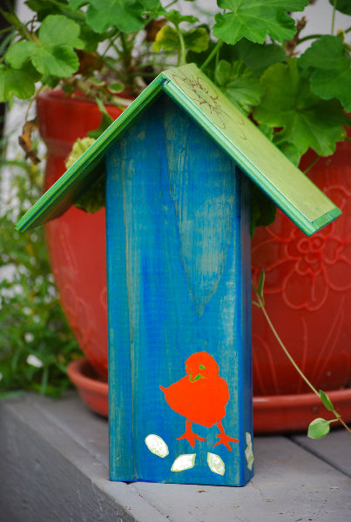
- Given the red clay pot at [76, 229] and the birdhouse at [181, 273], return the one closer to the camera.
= birdhouse
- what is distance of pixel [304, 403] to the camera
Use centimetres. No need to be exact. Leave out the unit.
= 82
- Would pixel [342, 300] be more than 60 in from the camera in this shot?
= No.
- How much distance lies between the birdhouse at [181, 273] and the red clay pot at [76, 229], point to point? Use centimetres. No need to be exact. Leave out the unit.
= 19
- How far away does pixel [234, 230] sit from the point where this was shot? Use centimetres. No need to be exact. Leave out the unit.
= 71
